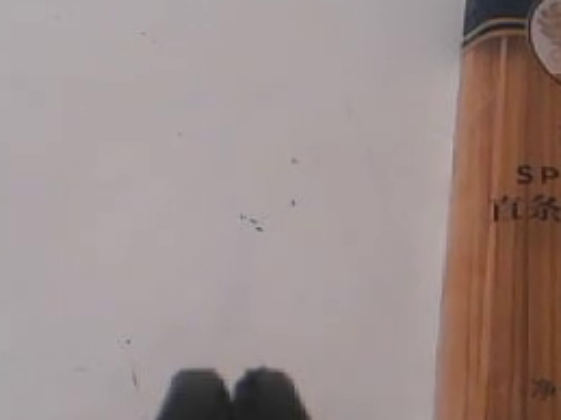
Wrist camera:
- Between the point at [204, 94] and the point at [334, 126], how far is it in millimetres? Answer in JSON.
- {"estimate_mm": 47}
- What's the camera's distance to the point at [328, 232] in millimetres? Answer in JSON.
- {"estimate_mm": 331}
- what depth is the point at [293, 94] at
(in millimetres) Answer in JSON.
- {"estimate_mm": 378}
- From this vantage point, how far off is the point at [22, 267] in millimetres? Answer in JSON.
- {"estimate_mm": 305}
- How far would I have to move to get from the point at [113, 364] to the point at [412, 260] in a straight line in millimetres? Answer in JSON.
- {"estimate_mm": 98}
